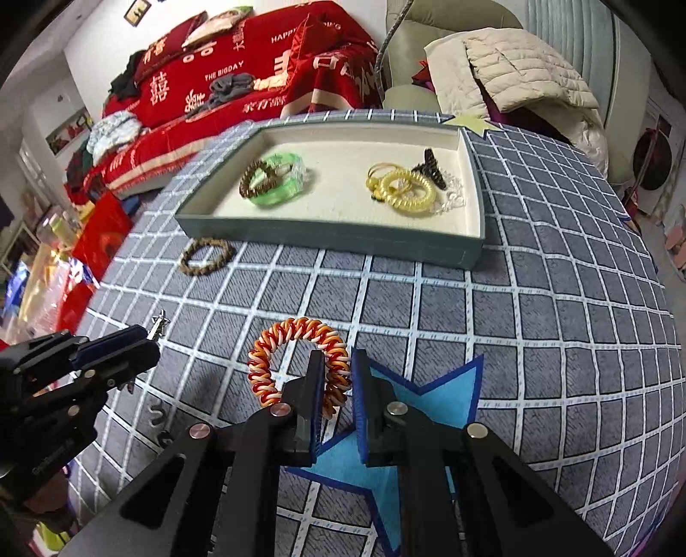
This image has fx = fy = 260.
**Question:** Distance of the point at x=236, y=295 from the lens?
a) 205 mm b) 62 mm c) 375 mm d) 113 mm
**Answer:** a)

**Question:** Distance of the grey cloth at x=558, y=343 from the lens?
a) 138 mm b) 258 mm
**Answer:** a)

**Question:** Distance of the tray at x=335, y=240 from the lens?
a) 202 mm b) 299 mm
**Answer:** a)

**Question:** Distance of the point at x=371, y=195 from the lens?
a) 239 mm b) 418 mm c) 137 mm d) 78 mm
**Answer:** a)

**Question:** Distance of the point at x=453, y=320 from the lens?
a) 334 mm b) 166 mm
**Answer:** b)

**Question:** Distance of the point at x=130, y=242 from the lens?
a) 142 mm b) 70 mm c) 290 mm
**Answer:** c)

